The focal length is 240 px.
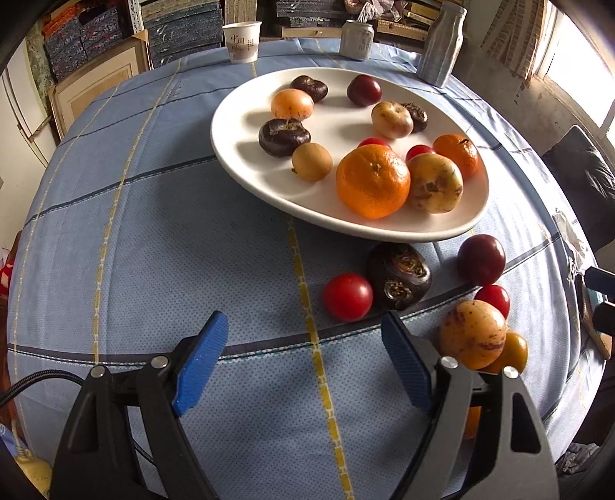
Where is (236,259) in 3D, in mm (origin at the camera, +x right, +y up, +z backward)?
(-44, -4, -149)

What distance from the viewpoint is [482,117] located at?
0.30m

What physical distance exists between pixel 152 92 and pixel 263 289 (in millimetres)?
408

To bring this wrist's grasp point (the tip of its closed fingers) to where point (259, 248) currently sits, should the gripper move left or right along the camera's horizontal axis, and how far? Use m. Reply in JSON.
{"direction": "left", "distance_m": 0.029}

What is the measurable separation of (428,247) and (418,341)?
0.324 feet

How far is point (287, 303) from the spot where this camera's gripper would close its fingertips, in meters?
0.01

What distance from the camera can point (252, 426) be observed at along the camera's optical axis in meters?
0.10

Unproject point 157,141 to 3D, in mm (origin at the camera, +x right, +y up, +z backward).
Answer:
(-163, 124, -204)

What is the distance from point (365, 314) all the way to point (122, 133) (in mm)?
351

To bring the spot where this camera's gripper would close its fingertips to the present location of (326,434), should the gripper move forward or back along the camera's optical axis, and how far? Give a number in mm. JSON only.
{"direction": "back", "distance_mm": 26}

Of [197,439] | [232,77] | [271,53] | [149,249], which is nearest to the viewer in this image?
[197,439]

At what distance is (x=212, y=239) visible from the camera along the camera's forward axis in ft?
0.51

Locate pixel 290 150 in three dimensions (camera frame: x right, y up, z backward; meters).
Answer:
(-0.010, 0.077, -0.164)

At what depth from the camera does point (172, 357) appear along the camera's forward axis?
0.07 m

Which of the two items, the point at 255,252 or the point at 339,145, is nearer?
the point at 255,252

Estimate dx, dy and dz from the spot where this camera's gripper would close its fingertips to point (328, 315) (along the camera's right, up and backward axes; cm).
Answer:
(1.4, -0.2, -0.6)

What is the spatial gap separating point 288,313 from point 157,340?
0.09 metres

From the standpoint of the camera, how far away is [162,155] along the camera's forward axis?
0.631 ft

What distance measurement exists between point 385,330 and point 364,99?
0.784 feet

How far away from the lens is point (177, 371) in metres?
0.07

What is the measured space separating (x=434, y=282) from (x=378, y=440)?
0.368 ft

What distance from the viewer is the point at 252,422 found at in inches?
4.13

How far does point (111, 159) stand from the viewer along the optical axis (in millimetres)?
191

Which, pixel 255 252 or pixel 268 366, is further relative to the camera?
pixel 255 252

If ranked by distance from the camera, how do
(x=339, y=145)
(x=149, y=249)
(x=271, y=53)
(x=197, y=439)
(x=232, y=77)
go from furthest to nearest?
(x=271, y=53) → (x=232, y=77) → (x=339, y=145) → (x=149, y=249) → (x=197, y=439)

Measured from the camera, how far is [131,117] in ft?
0.77
